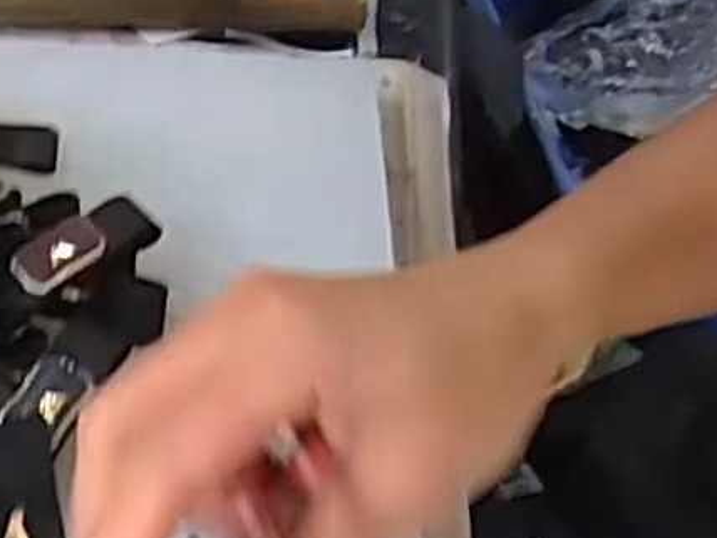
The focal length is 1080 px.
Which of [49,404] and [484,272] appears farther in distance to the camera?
[49,404]

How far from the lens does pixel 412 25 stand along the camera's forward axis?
529 millimetres

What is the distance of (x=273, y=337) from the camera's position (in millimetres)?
228

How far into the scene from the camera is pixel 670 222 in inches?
13.02

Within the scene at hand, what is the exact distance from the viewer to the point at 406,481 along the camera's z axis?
0.777 feet

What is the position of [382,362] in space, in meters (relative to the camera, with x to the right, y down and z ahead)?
(0.005, 0.020, 0.234)

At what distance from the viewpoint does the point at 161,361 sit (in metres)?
0.241

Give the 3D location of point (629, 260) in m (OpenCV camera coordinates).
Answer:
(0.074, -0.003, 0.309)

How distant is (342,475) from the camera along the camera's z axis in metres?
0.236

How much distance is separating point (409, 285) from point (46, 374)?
0.383 feet

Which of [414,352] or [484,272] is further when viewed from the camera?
[484,272]

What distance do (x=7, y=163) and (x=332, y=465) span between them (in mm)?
197

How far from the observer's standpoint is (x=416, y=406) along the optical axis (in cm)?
23.7

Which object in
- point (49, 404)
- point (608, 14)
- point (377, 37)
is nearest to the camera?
point (49, 404)

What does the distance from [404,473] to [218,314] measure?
0.173 ft

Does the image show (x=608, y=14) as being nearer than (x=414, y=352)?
No

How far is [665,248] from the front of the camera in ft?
1.061

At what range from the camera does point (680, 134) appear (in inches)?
14.68

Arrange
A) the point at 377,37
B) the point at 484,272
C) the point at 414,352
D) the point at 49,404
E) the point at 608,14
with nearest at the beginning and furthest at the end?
1. the point at 414,352
2. the point at 484,272
3. the point at 49,404
4. the point at 377,37
5. the point at 608,14

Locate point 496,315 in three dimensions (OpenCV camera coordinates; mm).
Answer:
(32, 11, 261)

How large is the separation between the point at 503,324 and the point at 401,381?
37mm

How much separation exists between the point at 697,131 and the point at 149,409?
0.225m

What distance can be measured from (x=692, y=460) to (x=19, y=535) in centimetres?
28.4
